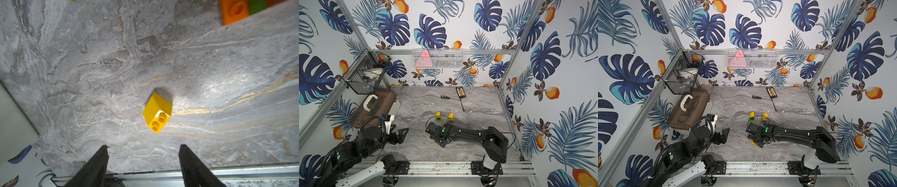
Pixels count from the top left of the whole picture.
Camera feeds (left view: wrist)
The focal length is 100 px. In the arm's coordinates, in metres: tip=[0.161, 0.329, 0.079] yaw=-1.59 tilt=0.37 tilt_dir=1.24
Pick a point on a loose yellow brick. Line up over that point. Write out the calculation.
Loose yellow brick: pixel (157, 112)
Going straight down, the gripper lands at: (156, 123)
Gap right in the picture ≈ 0.001 m
Gap up in the picture ≈ 0.015 m
Picture right, in the arm's axes = (cos(yaw), sin(yaw)) = (cos(-1.59), sin(-1.59)) = (-0.019, -1.000)
Picture up, in the arm's axes = (-sin(yaw), cos(yaw)) = (1.000, -0.019)
Move = gap right × picture right + gap up × picture up = 0.001 × (-0.019, -1.000) + 0.015 × (1.000, -0.019) = (0.015, -0.001) m
Goal = tip + move = (0.161, 0.329) + (0.015, -0.001) = (0.176, 0.328) m
Distance to move = √(0.015² + (-0.001)²) = 0.015 m
Lined up already (within 0.02 m)? 0.015 < 0.02, so yes
